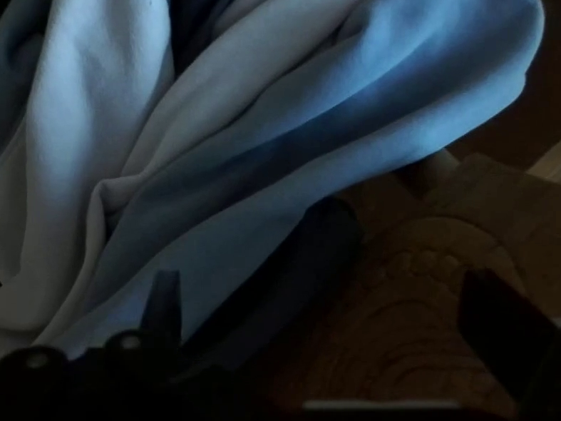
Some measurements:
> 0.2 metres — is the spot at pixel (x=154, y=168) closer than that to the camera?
no
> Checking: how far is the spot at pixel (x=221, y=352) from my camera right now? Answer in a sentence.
Looking through the camera, the spot at pixel (x=221, y=352) is about 0.258 metres away.
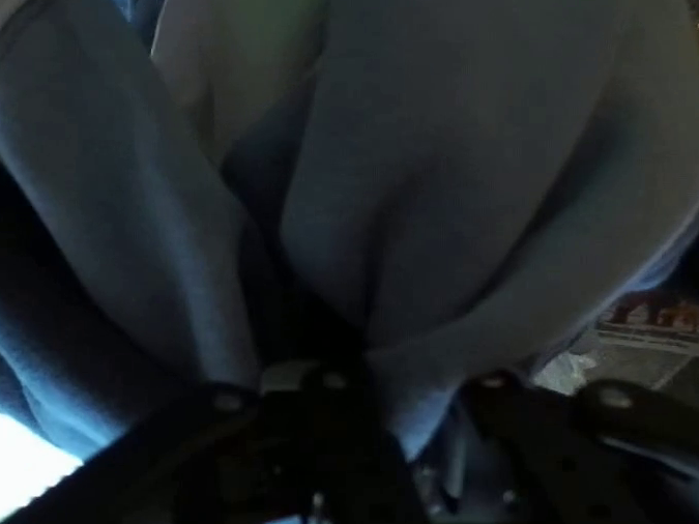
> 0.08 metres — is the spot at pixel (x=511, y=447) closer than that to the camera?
no
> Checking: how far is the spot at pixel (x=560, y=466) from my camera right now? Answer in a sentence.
Looking through the camera, the spot at pixel (x=560, y=466) is about 0.102 metres away.
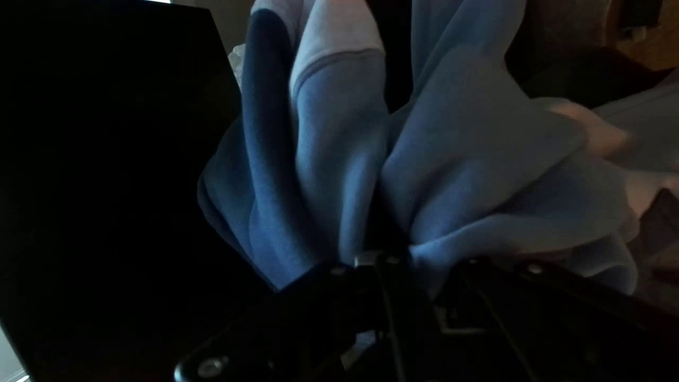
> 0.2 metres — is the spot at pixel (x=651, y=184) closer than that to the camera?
no
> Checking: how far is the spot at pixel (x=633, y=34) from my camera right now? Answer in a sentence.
Looking through the camera, the spot at pixel (x=633, y=34) is about 0.812 metres away.
